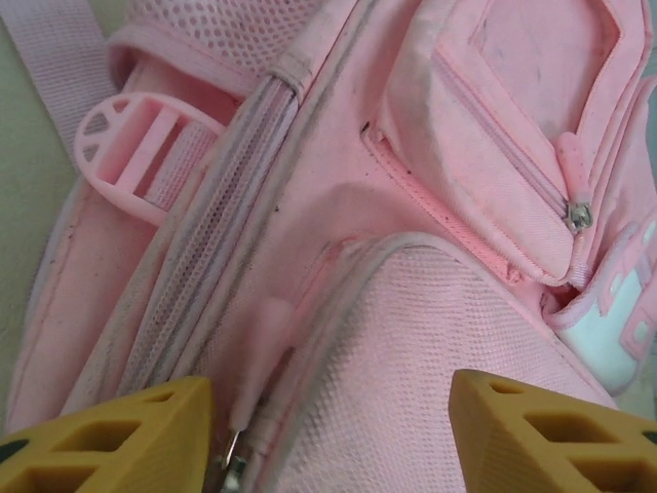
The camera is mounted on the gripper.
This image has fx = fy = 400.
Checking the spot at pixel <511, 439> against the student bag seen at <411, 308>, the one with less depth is the spot at pixel <511, 439>.
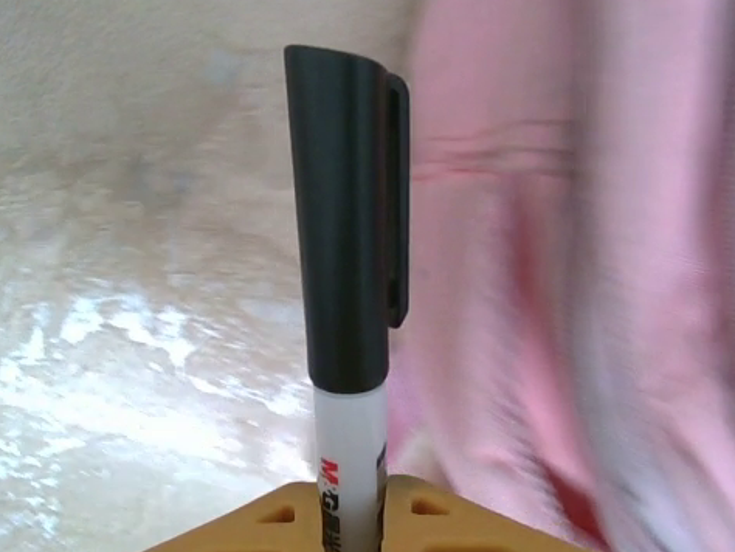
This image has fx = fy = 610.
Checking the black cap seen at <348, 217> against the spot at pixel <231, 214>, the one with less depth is the black cap seen at <348, 217>.
